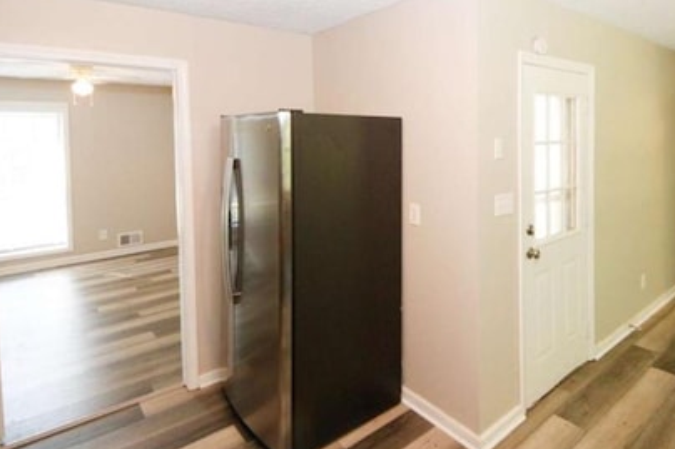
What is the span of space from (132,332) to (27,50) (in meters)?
2.48

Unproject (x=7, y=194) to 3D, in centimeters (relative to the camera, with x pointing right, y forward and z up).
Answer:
(-423, 590, 44)

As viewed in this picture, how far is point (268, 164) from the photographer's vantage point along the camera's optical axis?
2195 millimetres

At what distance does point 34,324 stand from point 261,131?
3.39m

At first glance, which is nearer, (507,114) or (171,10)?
(507,114)

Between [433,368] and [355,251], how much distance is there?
0.84 m

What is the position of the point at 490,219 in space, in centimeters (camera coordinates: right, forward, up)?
(83, 220, 4)

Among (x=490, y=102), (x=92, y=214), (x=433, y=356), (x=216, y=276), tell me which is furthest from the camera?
(x=92, y=214)

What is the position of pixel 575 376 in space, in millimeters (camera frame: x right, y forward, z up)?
(1647, 2887, -1026)

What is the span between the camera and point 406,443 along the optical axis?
2.43m

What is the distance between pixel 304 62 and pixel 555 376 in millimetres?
2847

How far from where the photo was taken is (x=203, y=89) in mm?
2831

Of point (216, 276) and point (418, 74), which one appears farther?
point (216, 276)

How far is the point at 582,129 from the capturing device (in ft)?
8.83

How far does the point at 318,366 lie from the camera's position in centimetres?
235

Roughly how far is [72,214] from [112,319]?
2.58m

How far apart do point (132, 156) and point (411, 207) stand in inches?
210

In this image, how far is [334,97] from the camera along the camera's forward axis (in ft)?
9.92

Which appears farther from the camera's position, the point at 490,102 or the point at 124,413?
the point at 124,413

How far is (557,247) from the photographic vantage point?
2.66 meters

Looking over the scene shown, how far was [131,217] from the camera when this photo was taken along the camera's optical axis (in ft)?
21.6

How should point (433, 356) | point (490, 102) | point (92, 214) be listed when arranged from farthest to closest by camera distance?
point (92, 214) > point (433, 356) > point (490, 102)

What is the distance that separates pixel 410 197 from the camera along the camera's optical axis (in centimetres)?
254
